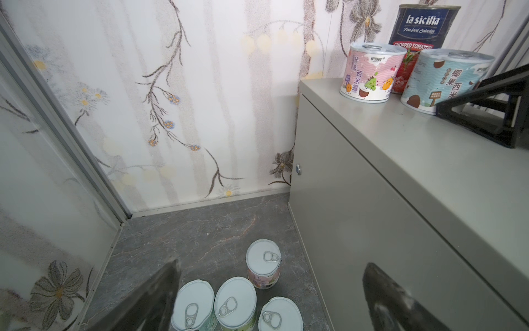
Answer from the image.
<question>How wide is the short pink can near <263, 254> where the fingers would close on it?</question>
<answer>6.9 centimetres</answer>
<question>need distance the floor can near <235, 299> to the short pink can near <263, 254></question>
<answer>9.2 centimetres</answer>
